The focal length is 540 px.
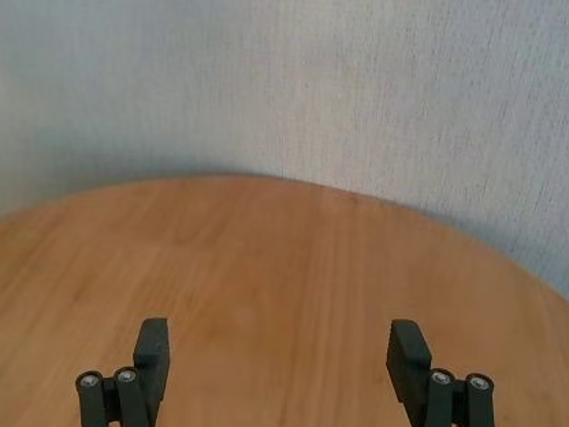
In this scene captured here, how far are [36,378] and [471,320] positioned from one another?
0.944 ft

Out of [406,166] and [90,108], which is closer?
[406,166]

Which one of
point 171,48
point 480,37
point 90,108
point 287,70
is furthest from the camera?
point 90,108

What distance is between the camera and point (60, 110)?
60.3cm

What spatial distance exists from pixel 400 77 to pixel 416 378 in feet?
1.05

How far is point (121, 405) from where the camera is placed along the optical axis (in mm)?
131

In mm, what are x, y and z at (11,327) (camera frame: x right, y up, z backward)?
(-192, -81, -369)

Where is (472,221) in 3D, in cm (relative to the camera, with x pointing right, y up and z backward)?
(16.0, -0.6, -47.3)

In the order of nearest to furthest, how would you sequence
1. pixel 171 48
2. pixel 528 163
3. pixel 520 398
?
pixel 520 398 < pixel 528 163 < pixel 171 48

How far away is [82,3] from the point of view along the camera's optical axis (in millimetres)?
508

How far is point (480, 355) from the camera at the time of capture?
1.154ft

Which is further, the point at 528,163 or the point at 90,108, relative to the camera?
the point at 90,108

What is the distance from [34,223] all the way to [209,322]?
20.5 cm

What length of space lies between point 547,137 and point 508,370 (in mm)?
176

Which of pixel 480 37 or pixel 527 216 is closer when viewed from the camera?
pixel 480 37

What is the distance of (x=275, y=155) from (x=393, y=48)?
153 mm

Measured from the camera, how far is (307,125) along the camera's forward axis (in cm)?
48.6

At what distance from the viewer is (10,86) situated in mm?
616

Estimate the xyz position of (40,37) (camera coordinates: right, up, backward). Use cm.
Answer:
(-26.2, 18.9, -55.4)

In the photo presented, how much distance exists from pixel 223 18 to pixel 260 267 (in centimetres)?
21.7

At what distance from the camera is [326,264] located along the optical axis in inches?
16.64

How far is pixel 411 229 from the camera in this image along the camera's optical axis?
1.506 ft

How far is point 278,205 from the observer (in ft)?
1.60
